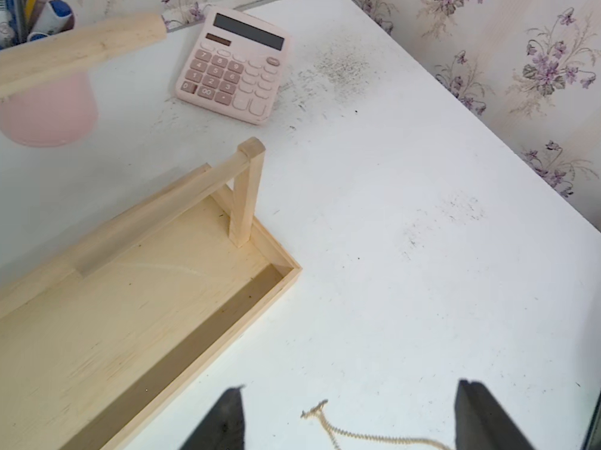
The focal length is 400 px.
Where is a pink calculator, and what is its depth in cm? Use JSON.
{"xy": [231, 75], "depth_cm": 53.1}
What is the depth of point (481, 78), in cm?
72.5
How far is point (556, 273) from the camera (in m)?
0.56
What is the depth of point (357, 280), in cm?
45.7
